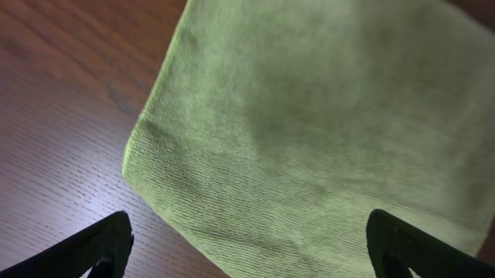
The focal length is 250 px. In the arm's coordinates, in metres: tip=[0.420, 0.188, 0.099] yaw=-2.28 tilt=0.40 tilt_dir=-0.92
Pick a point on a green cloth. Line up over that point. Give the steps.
Green cloth: pixel (315, 122)
Going straight down, the gripper lands at: (234, 175)
Gap right in the picture ~ 0.066 m
Gap up in the picture ~ 0.043 m
Picture right, in the arm's axes = (cos(yaw), sin(yaw)) = (cos(-2.28), sin(-2.28)) = (-0.651, -0.759)
Picture up, in the arm's axes = (-sin(yaw), cos(yaw)) = (0.759, -0.651)
Move = gap right * picture right + gap up * picture up = 0.066 * (-0.651, -0.759) + 0.043 * (0.759, -0.651) = (-0.010, -0.078) m
New position = tip + move = (0.420, 0.188) + (-0.010, -0.078) = (0.410, 0.110) m
Length of the move = sqrt((-0.010)**2 + (-0.078)**2) = 0.079 m
Lined up before the move (within 0.02 m)? 0.079 >= 0.02, so no
